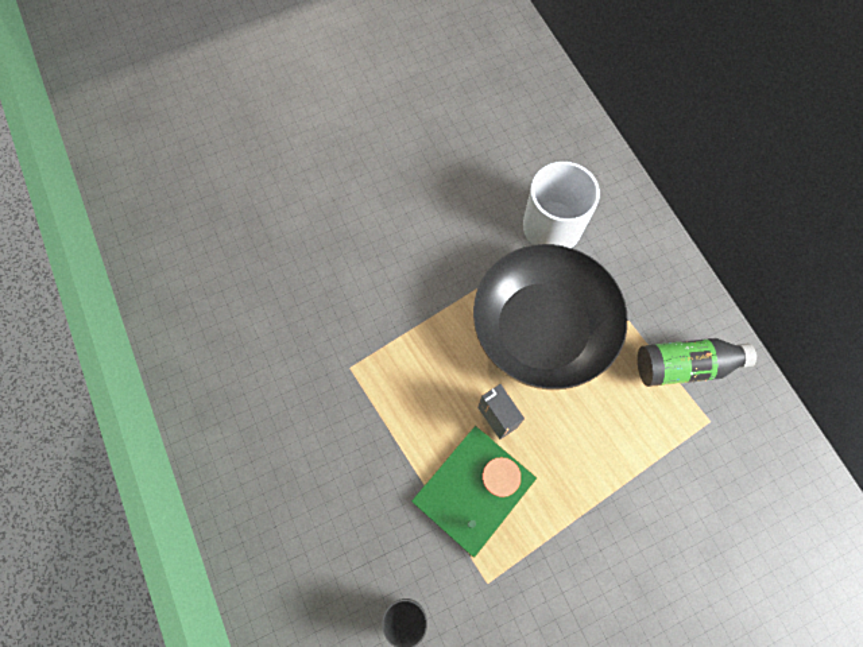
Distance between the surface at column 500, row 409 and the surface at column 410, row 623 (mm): 268
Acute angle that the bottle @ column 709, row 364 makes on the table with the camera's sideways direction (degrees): 6
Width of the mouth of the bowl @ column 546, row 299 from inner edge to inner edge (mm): 192
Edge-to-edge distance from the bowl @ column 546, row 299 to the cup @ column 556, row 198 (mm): 13
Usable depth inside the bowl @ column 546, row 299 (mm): 47
